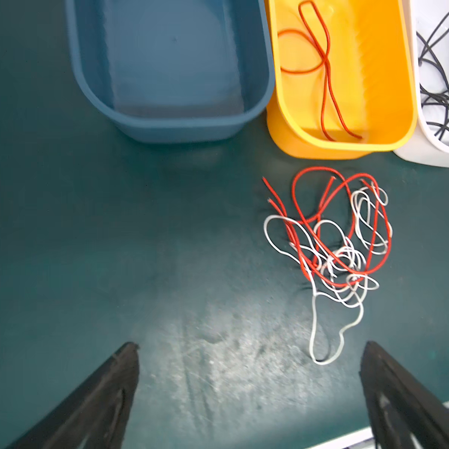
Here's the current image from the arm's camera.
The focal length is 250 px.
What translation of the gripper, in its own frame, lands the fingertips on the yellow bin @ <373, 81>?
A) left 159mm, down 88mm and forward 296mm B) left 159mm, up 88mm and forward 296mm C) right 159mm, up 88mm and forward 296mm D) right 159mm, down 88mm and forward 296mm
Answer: C) right 159mm, up 88mm and forward 296mm
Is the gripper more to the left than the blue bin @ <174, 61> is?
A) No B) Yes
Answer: A) No
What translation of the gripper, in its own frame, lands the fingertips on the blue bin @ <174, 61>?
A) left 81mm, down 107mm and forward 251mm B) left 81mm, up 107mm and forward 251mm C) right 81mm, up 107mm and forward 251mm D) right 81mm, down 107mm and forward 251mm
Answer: B) left 81mm, up 107mm and forward 251mm
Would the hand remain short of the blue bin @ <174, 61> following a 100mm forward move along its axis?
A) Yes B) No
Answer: A) Yes
